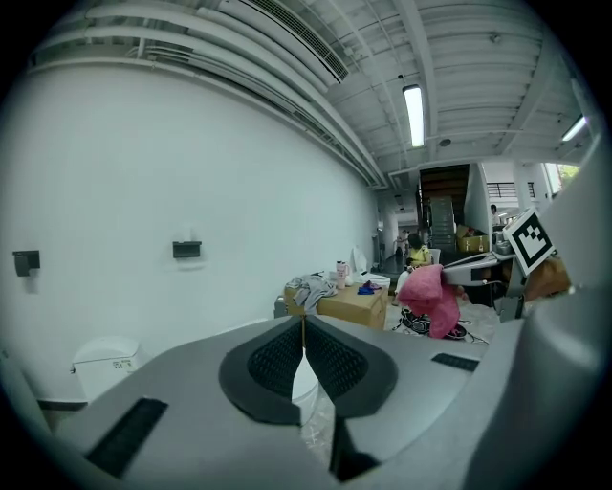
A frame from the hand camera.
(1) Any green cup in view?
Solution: No.
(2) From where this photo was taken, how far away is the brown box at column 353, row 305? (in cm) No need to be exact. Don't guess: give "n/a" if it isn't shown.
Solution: Approx. 85 cm.
